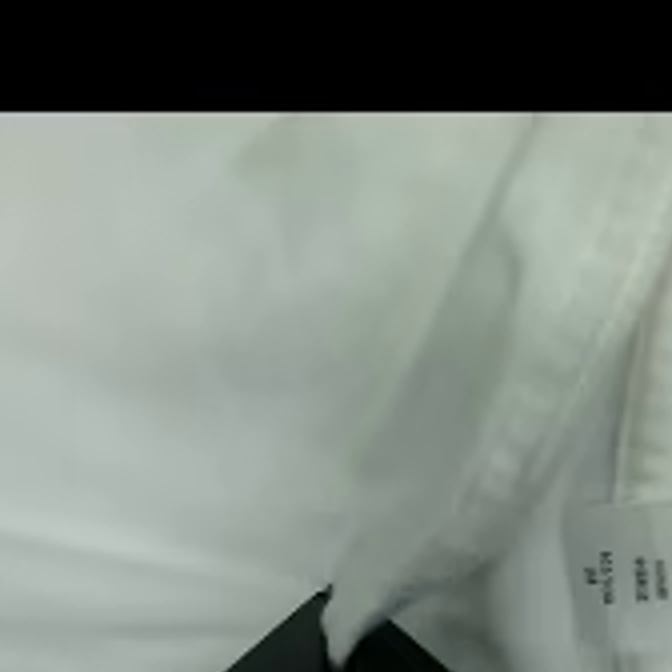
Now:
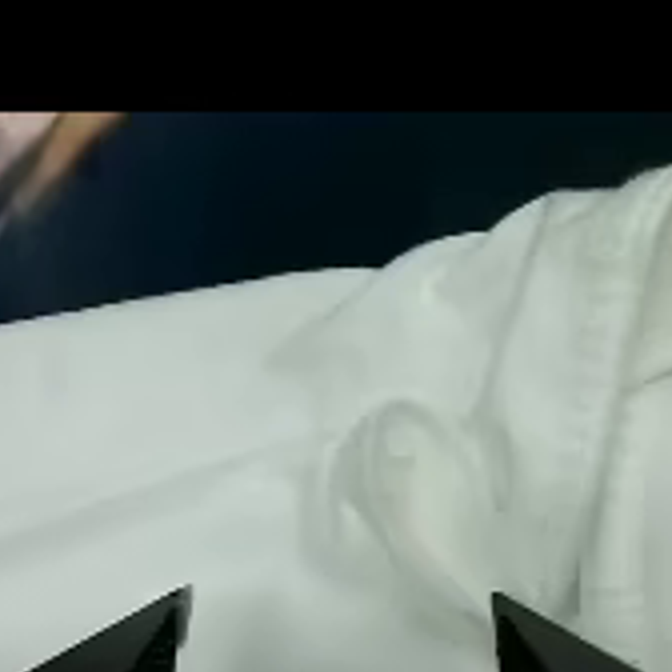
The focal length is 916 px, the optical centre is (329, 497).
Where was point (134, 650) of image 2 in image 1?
on the gripper
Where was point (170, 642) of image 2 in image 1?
on the gripper
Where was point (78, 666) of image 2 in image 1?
on the gripper
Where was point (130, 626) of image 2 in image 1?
on the gripper
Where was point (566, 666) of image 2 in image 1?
on the gripper
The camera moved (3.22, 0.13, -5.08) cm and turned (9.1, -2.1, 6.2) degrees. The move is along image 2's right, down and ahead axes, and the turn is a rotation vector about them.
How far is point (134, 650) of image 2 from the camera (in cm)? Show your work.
Same point in image 1: it moves with the camera, so can't triangulate
Estimated depth ≈ 16.6 cm
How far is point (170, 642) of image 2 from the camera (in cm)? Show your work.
Same point in image 1: it moves with the camera, so can't triangulate
Estimated depth ≈ 18.8 cm
